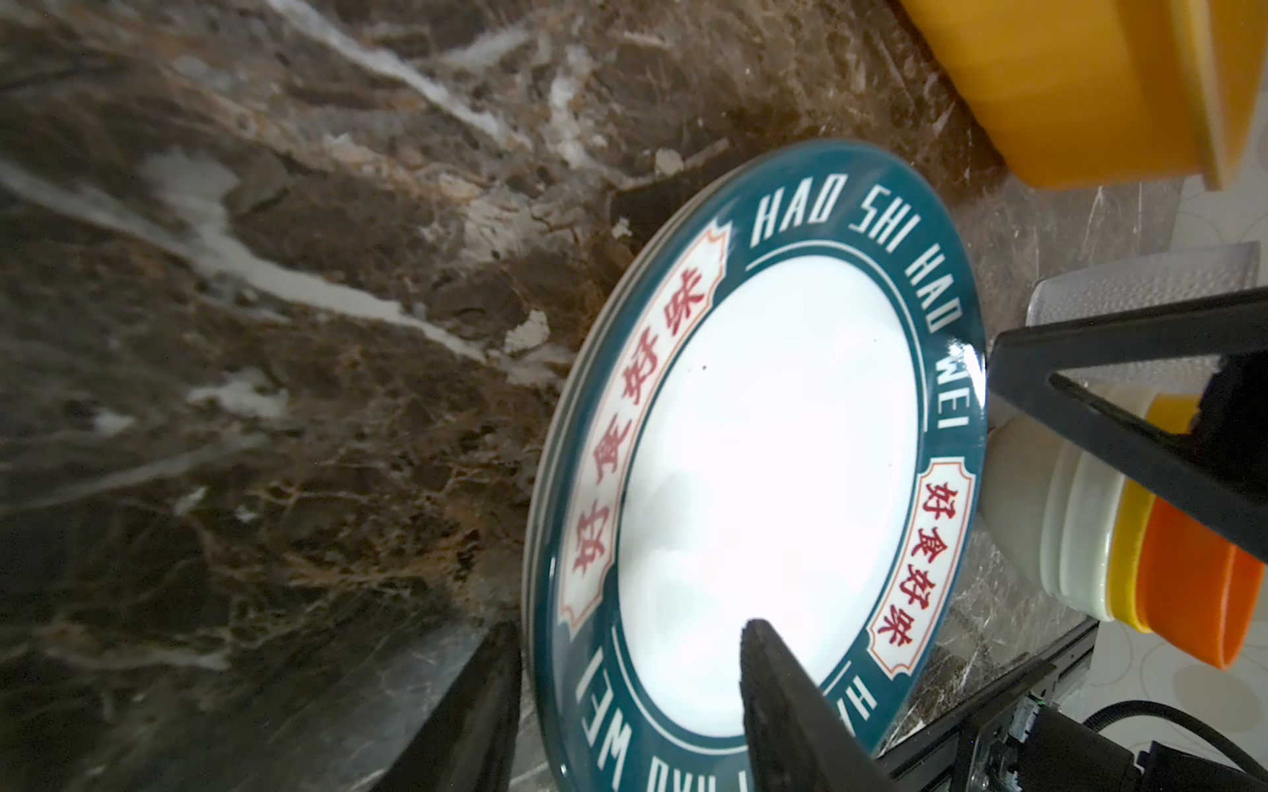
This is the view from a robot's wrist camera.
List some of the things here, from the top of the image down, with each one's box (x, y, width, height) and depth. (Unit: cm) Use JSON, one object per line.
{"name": "green and white plate", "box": [523, 141, 463, 651], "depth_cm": 13.9}
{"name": "yellow plastic container", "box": [1107, 395, 93, 238], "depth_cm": 19.9}

